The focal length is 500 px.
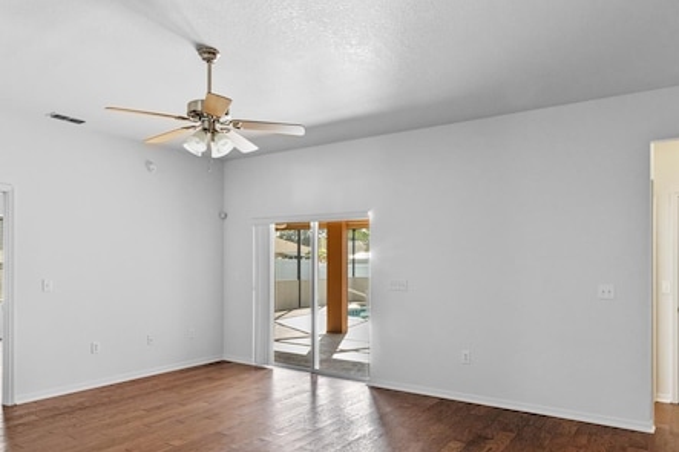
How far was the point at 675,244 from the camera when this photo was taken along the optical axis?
4.81m

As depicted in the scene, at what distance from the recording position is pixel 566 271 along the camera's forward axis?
439 centimetres

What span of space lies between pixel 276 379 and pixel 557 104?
4.07 meters

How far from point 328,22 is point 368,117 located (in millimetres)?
1946

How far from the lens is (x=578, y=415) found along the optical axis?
4234 millimetres

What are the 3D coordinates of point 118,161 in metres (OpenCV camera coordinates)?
(-2.49, -0.72, 5.64)

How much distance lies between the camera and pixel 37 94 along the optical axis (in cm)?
419

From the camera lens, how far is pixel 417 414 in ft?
14.3

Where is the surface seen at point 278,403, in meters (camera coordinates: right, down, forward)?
(-0.59, 1.72, 4.67)

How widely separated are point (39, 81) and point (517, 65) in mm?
3590

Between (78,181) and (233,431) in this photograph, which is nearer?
(233,431)

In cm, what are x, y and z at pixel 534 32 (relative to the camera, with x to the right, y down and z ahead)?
(117, -115, 312)

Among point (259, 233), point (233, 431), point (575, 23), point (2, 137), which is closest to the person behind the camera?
point (575, 23)

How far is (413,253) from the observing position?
5261mm

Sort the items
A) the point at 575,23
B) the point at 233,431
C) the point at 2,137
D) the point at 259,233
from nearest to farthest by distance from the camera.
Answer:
the point at 575,23 → the point at 233,431 → the point at 2,137 → the point at 259,233

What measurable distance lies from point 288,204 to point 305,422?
291 centimetres

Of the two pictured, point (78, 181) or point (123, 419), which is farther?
point (78, 181)

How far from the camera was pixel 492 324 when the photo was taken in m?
4.73

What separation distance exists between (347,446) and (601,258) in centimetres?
264

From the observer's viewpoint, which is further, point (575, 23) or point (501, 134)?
point (501, 134)

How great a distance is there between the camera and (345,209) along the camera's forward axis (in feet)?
19.0

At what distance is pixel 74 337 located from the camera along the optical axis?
5111 mm

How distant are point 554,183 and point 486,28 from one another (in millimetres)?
1950
